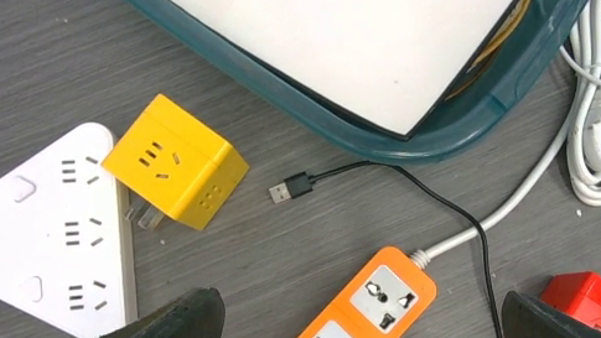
A hand sweeping in sideways from the right side of the frame would come level with which one first, the yellow cube socket at (169, 159) or the red cube socket at (585, 296)?
Options: the yellow cube socket | the red cube socket
Answer: the red cube socket
Moving a pointer rightward across the image, is the red cube socket at (585, 296) reached after the yellow cube socket at (169, 159)?
Options: no | yes
Answer: yes
